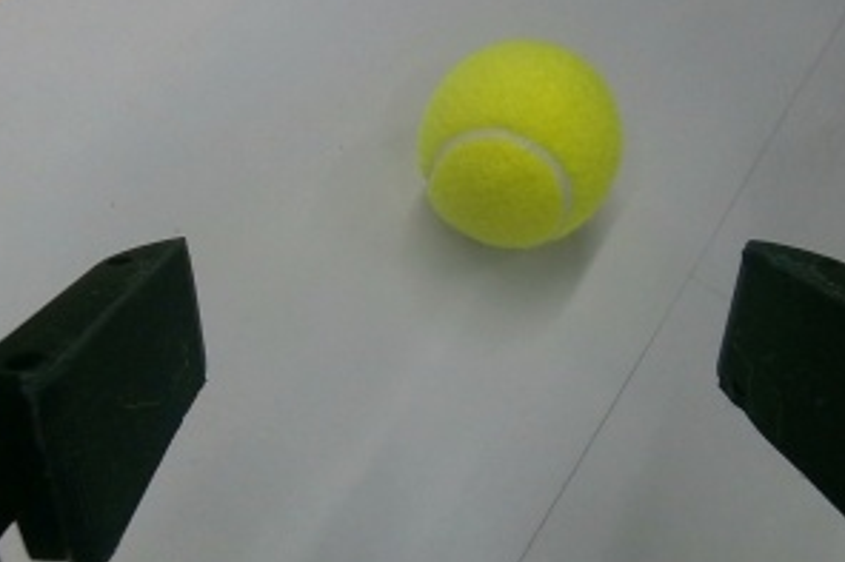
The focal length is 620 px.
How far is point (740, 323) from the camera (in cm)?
9.3
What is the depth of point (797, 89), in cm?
27.0
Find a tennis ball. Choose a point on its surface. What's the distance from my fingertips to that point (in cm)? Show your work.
Where the fingertips would meet: at (449, 298), depth ≈ 10.8 cm
Tennis ball: at (520, 132), depth ≈ 17.6 cm
Ahead = object depth − fingertip depth = 17.6 − 10.8 = 6.8 cm
Right of the fingertips ≈ 2.3 cm
Down from the fingertips ≈ -5.0 cm
Distance = √(ahead² + right² + down²) = √(6.8² + 2.3² + (-5.0)²) = 8.7 cm
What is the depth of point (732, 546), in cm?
19.7
